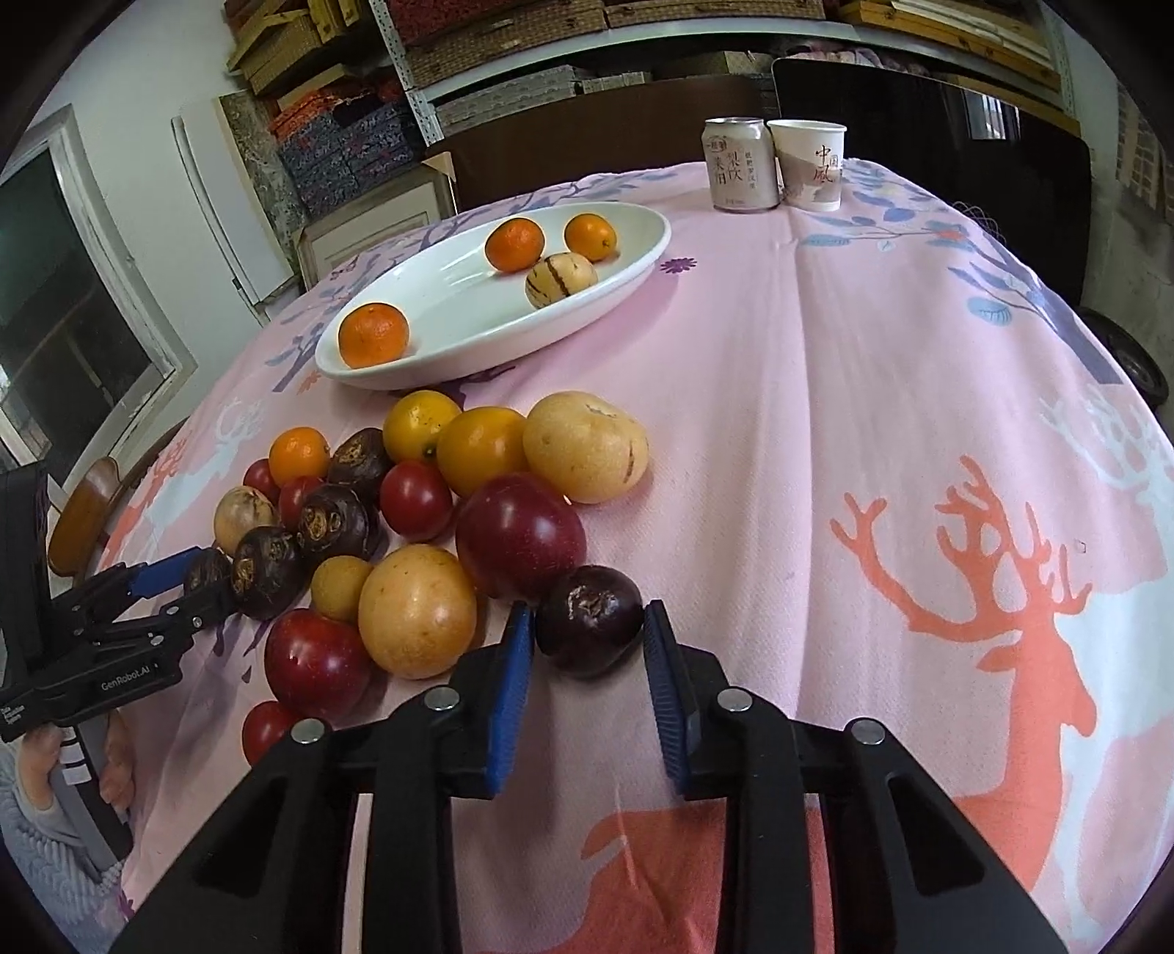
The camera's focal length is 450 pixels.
Q: From the camera's view, which way should the small dark fruit at (588, 621) not be slid if it is meant to get closer to the orange fruit at (373, 336) sideways: right or left?
A: right
Q: If you nudge a selection box from the orange fruit at (373, 336) to the small dark fruit at (588, 621) on this image using arrow keys, do you press right or left?
A: right
Q: If a printer prints this photo starting from its bottom edge, which of the small dark fruit at (588, 621) or the orange fruit at (373, 336) gets printed first?
A: the small dark fruit
